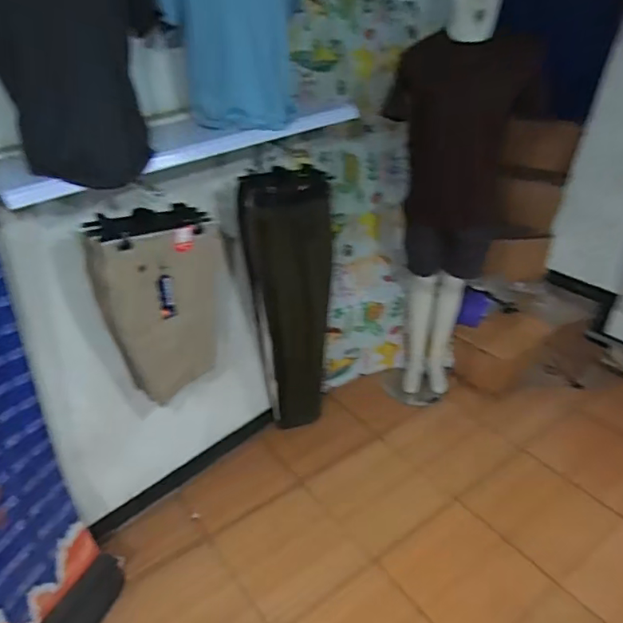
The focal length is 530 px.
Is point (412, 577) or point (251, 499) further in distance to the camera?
point (251, 499)

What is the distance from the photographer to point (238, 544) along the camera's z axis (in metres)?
1.746

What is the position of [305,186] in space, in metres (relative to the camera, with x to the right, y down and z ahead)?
(-0.020, -0.420, 1.795)

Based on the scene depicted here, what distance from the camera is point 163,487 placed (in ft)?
6.100

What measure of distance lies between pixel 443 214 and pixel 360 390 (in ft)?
3.042

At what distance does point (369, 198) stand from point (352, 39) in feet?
2.082

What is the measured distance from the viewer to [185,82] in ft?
5.679

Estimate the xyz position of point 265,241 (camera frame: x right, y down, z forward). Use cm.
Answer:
(-15.3, -22.9, 173.8)

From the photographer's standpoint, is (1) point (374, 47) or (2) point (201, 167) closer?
(2) point (201, 167)

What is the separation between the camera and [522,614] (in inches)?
63.11

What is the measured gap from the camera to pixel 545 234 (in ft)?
8.943

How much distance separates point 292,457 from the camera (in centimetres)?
199.3

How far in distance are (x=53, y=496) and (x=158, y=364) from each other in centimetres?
48.7

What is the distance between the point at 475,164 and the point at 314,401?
41.04 inches

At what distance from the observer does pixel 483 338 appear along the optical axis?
238.8 cm

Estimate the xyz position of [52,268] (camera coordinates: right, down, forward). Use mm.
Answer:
(-758, -126, 1516)

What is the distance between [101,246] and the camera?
1328 millimetres

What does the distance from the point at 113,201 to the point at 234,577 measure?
1.283m

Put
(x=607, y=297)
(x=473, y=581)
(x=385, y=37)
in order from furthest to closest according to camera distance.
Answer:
(x=607, y=297) > (x=385, y=37) > (x=473, y=581)

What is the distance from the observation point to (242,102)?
64.03 inches

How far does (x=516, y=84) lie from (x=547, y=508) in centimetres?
142.5

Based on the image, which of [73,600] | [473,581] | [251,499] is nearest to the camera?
[73,600]

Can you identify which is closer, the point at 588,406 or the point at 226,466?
the point at 226,466
